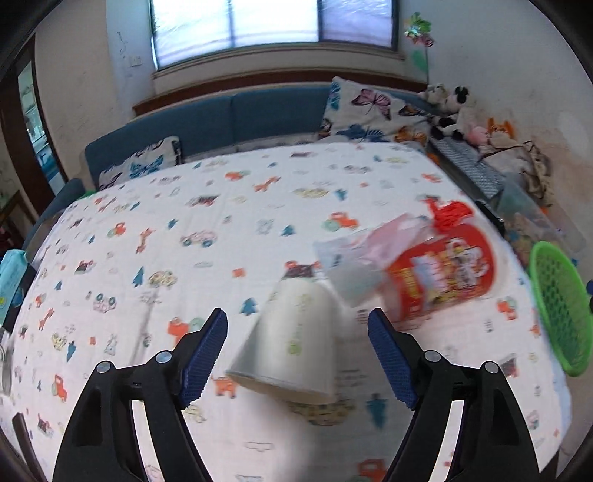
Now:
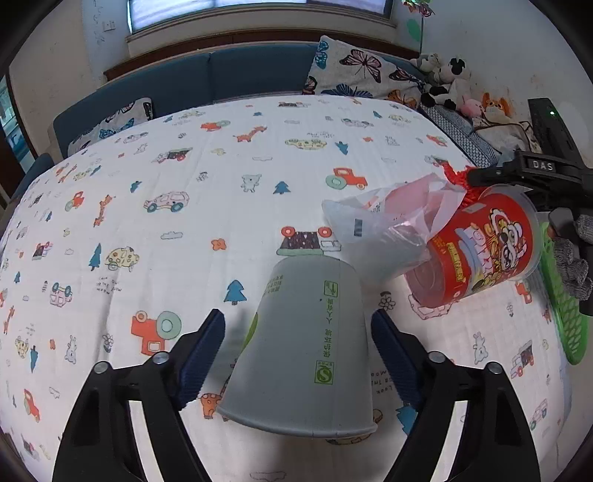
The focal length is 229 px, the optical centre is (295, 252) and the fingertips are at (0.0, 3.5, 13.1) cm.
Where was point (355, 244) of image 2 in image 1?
[331, 272]
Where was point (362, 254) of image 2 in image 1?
[337, 280]
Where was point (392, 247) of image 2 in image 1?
[357, 273]
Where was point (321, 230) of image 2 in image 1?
[316, 263]
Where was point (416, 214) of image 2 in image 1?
[375, 248]
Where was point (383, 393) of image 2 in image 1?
[355, 387]
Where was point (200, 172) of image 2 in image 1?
[225, 216]
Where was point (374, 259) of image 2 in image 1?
[346, 283]
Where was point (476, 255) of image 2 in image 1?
[429, 276]
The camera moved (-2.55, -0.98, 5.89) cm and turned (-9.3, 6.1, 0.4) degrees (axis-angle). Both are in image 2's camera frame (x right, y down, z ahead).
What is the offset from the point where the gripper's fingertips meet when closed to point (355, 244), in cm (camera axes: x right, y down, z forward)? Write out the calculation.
In image 1: (331, 272)
Lens distortion: small
Corrected for the turn = (331, 272) rotated by (9.3, -6.1, -0.4) degrees = (306, 235)
Shift in x = 306 - 355 = -49 px
Pixels from centre = 306 - 295 = 11 px
Depth = (focal length * move right - pixels from centre * move ahead) / shift = (229 * (-2.55) - 11 * 5.89) / (-49) = (-583.95 - 64.79) / (-49) = -648.74 / (-49) = 13.2 cm
Right of the camera = (x - centre x) * depth / focal length = (355 - 295) * 13.2 / 229 = 3.5 cm
Down from the camera = (y - centre y) * depth / focal length = (244 - 252) * 13.2 / 229 = -0.5 cm
From the fingertips = (right, down, depth) - fingertips = (3.5, -0.5, 13.2) - (0.0, 3.5, 13.1) = (3.5, -4.0, 0.1) cm
Between the fingers? no
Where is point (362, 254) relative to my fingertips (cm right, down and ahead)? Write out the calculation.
In image 1: (337, 280)
Lens distortion: small
Corrected for the turn = (337, 280) rotated by (9.3, -6.1, -0.4) degrees = (312, 242)
Shift in x = 312 - 362 = -50 px
Pixels from centre = 312 - 295 = 17 px
Depth = (focal length * move right - pixels from centre * move ahead) / shift = (229 * (-2.55) - 17 * 5.89) / (-50) = (-583.95 - 100.13) / (-50) = -684.08 / (-50) = 13.7 cm
Right of the camera = (x - centre x) * depth / focal length = (362 - 295) * 13.7 / 229 = 4.0 cm
Down from the camera = (y - centre y) * depth / focal length = (254 - 252) * 13.7 / 229 = 0.1 cm
From the fingertips = (right, down, depth) - fingertips = (4.0, 0.1, 13.7) - (0.0, 3.5, 13.1) = (4.0, -3.4, 0.6) cm
Between the fingers? no
